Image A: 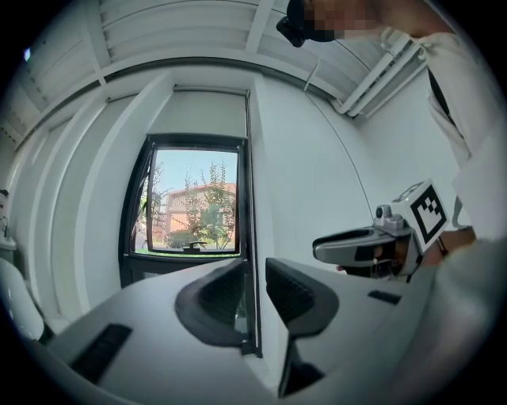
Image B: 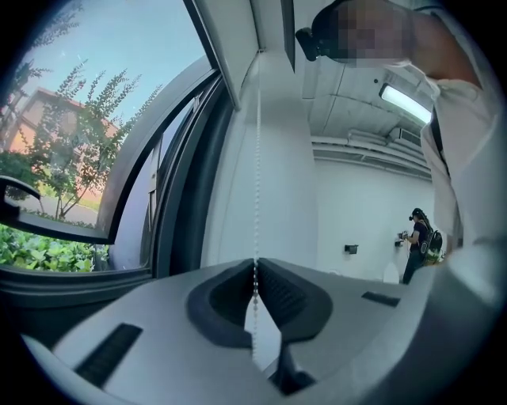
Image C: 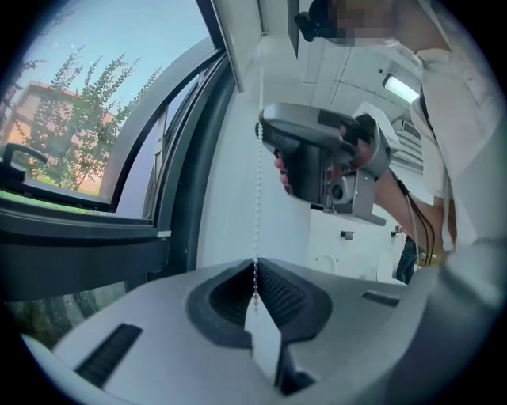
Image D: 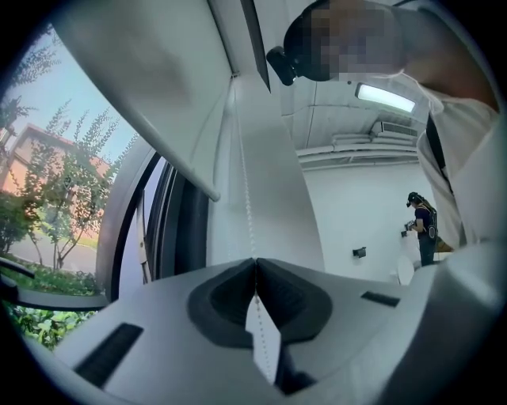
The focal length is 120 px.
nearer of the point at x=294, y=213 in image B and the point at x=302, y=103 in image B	the point at x=294, y=213 in image B
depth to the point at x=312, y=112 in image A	86 cm
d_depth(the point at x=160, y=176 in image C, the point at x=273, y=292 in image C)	12 cm
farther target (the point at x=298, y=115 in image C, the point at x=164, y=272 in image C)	the point at x=164, y=272 in image C
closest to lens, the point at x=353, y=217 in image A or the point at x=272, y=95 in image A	the point at x=353, y=217 in image A
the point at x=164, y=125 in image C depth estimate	25 cm
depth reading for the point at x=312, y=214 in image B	22 cm
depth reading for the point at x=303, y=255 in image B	20 cm
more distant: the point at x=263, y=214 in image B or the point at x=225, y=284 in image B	the point at x=263, y=214 in image B
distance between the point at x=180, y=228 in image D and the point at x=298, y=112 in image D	191 cm
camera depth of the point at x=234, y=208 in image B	25 cm
